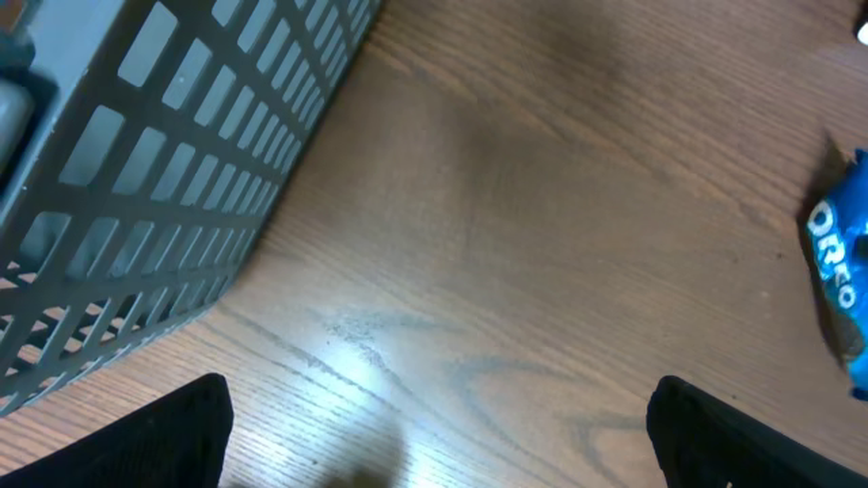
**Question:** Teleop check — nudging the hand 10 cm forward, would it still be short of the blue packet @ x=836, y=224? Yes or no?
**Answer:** yes

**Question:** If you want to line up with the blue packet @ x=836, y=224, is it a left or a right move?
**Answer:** right

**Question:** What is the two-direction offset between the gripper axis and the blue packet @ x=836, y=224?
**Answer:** right by 31.6 cm, then down by 6.5 cm

